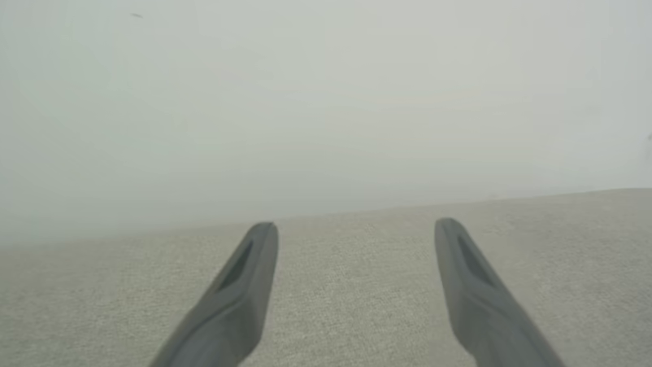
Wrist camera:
1. What's the range from the camera to the white wall at pixel (264, 70) (cm)? Answer in a sentence.
The camera sees the white wall at pixel (264, 70) at a depth of 47.5 cm.
2. Depth estimate for the spot at pixel (11, 108), please. (in cm) Answer in a sentence.
The camera is separated from the spot at pixel (11, 108) by 43.9 cm.
3. Between the spot at pixel (546, 185) and the spot at pixel (469, 312), which is nearer the lens? Answer in a sentence.
In the comparison between the spot at pixel (469, 312) and the spot at pixel (546, 185), the closer to the camera is the spot at pixel (469, 312).
